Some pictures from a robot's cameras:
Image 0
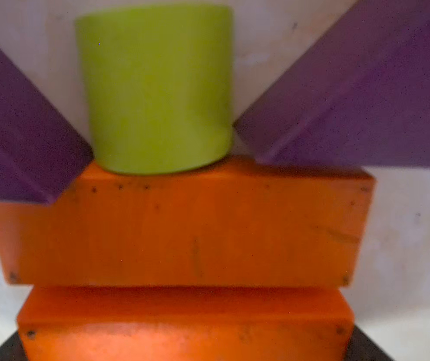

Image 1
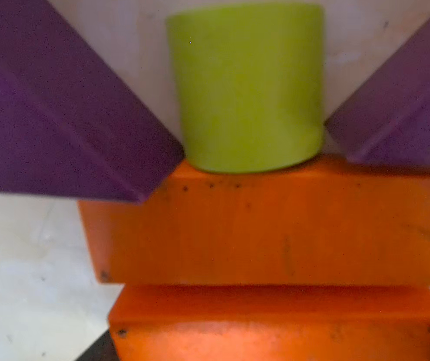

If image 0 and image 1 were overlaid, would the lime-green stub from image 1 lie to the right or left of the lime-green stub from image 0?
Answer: Right
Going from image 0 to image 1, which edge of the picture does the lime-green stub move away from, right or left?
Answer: Left
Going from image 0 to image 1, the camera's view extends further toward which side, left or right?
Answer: Left
